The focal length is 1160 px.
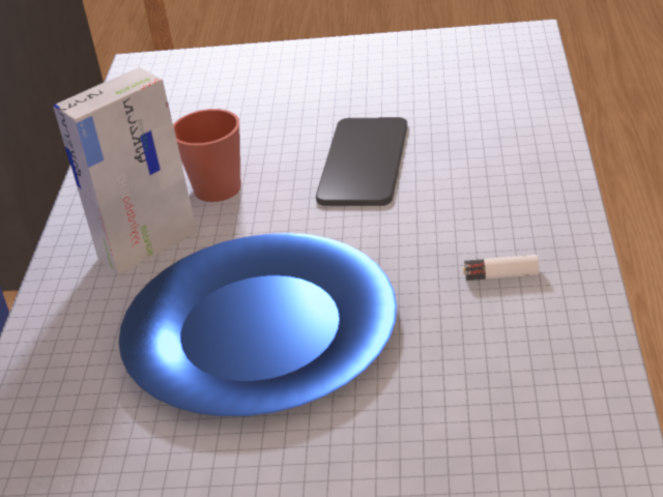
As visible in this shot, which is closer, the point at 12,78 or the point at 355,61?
the point at 355,61

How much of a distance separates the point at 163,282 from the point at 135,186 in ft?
0.302

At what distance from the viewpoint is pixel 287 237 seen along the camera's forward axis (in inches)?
43.13

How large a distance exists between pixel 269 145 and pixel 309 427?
17.08 inches

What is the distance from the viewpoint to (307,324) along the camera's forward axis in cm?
100.6

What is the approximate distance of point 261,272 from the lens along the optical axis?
107.1 centimetres

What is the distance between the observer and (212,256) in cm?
108.7

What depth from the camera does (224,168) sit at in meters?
1.158

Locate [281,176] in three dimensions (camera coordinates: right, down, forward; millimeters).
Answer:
(-52, -75, 1209)

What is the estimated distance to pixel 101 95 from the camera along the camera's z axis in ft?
3.377

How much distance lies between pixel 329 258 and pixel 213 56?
0.478 m

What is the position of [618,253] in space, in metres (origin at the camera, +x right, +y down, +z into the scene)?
(0.552, 0.009, 2.217)

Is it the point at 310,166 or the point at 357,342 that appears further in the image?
the point at 310,166

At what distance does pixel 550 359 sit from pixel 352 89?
0.508 m

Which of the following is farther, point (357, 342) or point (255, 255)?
point (255, 255)

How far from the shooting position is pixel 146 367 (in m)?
0.972

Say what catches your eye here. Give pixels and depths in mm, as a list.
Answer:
- box (127, 168): 1057 mm
- battery (500, 267): 1022 mm
- plate (257, 324): 1014 mm
- phone (363, 162): 1198 mm

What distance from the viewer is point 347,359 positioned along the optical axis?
3.125 ft
